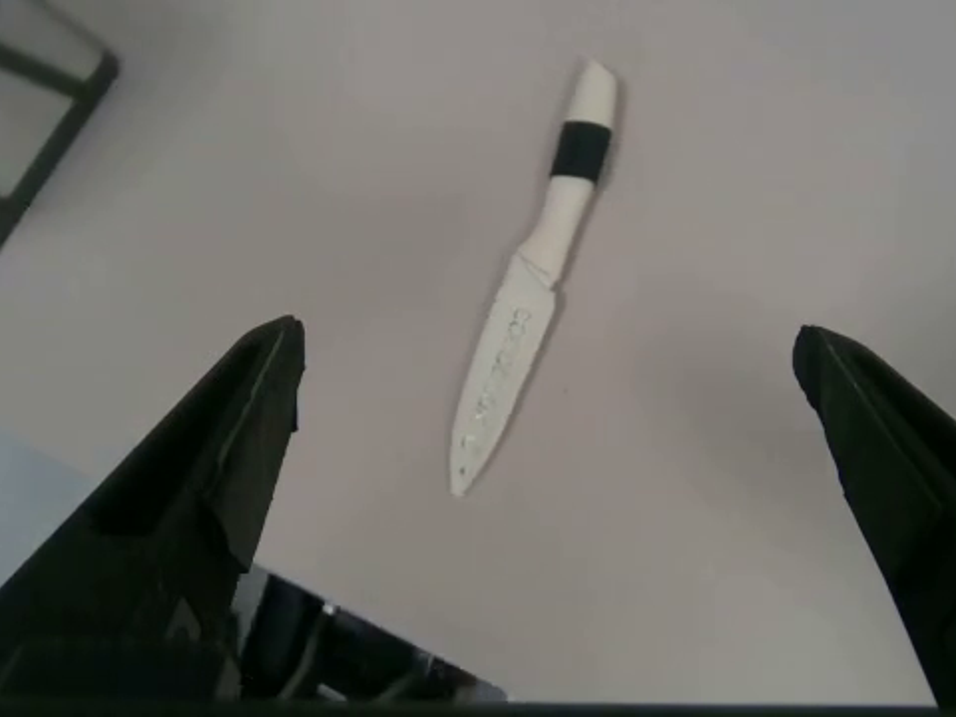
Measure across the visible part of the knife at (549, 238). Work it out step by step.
Actual size ~ 20.7 cm
Edge pixels: (453, 492), (612, 75)
Size in pixels = sqrt((612 - 453)**2 + (492 - 75)**2) = 446 px
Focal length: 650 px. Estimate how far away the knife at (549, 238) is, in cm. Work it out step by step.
Distance = focal length * actual size / size in pixels = 650 * 20.7 / 446 = 30.2 cm
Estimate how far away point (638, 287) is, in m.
0.30
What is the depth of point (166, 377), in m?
0.33
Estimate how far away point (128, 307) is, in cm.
33.3
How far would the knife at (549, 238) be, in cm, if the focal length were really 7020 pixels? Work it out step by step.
Distance = focal length * actual size / size in pixels = 7020 * 20.7 / 446 = 325.8 cm
